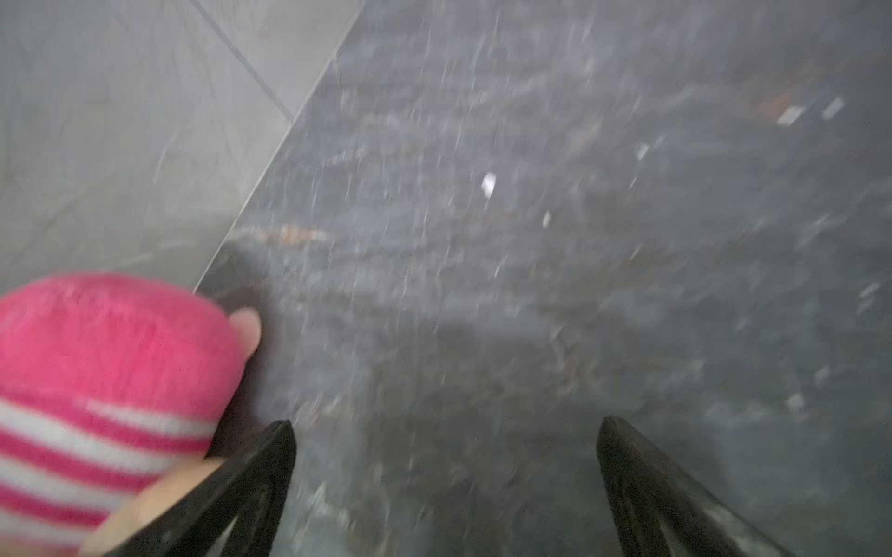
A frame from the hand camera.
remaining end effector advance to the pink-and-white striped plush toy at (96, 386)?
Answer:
1.9 cm more.
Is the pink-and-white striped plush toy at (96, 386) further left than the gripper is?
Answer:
Yes
